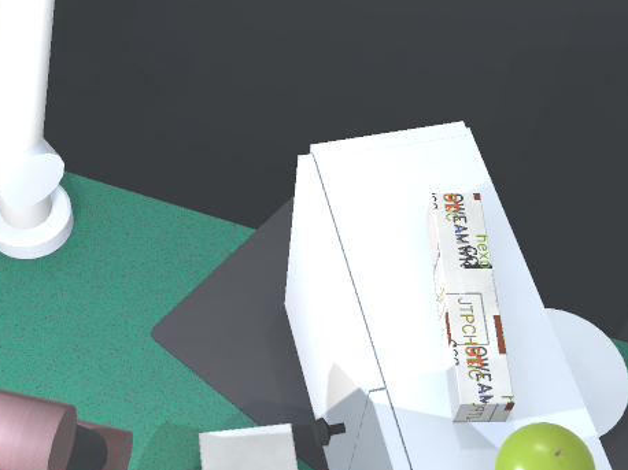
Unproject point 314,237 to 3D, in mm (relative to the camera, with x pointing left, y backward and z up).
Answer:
(-1, -1010, -3)

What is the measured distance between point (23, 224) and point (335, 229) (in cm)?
44.4

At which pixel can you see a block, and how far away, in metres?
(248, 461), 1.106 metres

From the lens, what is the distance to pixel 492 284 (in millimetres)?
912

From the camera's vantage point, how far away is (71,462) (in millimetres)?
786

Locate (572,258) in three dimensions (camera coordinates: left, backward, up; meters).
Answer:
(-0.409, -1.716, -0.037)

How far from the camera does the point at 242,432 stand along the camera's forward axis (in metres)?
1.123

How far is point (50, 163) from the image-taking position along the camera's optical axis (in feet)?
3.830

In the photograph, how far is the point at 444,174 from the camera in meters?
1.020

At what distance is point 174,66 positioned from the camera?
1642mm

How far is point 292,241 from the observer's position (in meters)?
1.130

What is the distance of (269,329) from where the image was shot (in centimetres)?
123.6
